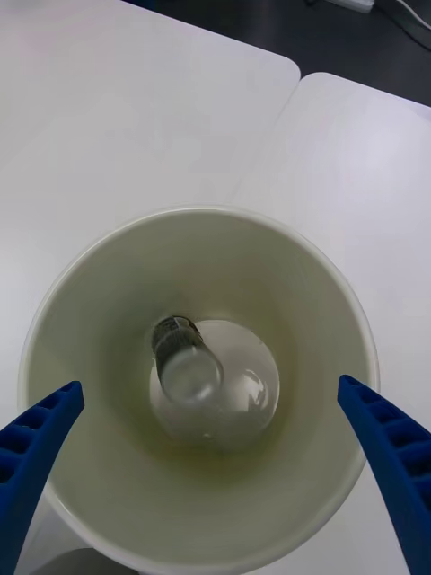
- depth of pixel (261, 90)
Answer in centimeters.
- ~54.7 centimeters.
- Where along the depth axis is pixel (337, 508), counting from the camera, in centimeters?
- ~17.9 centimeters.
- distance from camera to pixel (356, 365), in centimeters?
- ~21.1 centimeters.
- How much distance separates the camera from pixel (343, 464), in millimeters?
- ~191 millimeters.
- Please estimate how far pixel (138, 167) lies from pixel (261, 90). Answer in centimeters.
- ~23.0 centimeters.
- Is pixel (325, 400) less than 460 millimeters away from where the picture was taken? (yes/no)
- Yes.
